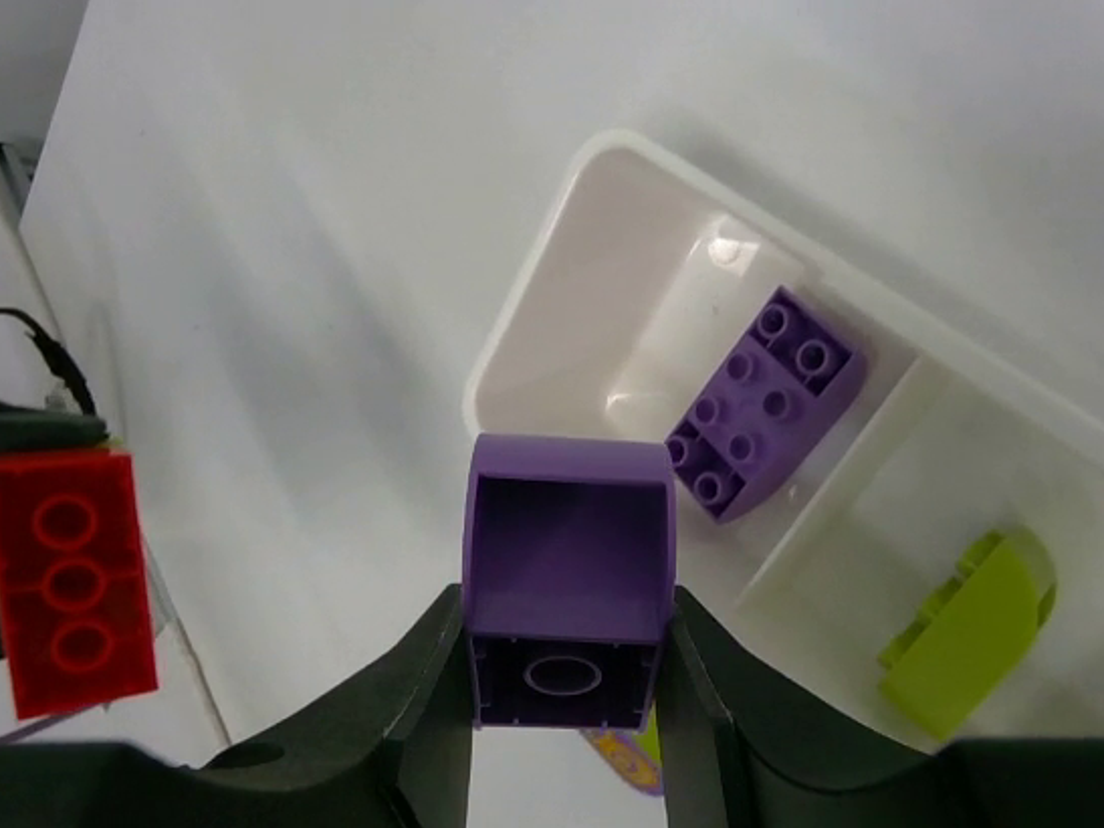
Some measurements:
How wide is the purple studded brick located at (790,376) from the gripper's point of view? 3.5 cm
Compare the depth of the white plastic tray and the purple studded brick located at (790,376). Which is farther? the white plastic tray
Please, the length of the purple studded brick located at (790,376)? 6.2 cm
